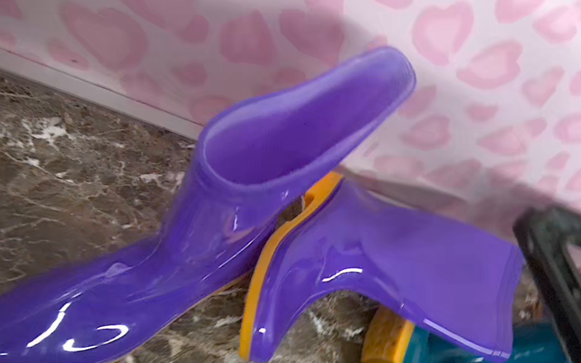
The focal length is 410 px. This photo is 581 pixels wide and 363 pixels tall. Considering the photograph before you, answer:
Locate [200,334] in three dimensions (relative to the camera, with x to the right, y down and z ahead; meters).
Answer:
(-0.086, 0.143, 0.406)

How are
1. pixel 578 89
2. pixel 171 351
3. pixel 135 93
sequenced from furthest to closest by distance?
pixel 135 93 → pixel 578 89 → pixel 171 351

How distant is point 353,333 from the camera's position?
46.8 cm

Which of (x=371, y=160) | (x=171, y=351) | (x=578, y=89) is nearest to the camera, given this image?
(x=171, y=351)

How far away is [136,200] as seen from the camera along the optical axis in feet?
1.456

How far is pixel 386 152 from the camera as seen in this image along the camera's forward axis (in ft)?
1.764

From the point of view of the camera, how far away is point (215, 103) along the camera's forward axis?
503mm

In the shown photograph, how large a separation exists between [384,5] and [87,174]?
31.8cm

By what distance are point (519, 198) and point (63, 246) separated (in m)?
0.589

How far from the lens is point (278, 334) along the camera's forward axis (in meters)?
0.352

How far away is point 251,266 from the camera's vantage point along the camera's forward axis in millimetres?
400

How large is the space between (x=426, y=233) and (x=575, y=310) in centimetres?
30.4

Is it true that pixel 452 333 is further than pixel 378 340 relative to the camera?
No

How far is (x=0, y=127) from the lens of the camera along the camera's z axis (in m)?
0.427

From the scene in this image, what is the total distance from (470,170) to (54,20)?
0.494 m

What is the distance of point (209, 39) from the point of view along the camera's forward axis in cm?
43.6

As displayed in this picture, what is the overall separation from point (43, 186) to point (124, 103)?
4.98 inches

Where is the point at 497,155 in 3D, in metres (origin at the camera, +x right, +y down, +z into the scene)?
(0.281, -0.034, 0.516)

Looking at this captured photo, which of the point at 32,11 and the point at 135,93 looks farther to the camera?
the point at 135,93

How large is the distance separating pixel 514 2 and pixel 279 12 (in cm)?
21.1

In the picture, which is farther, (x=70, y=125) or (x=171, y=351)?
(x=70, y=125)

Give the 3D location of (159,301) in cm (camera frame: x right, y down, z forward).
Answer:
(-10.4, 9.4, 34.7)

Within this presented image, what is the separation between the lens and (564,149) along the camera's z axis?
492 millimetres
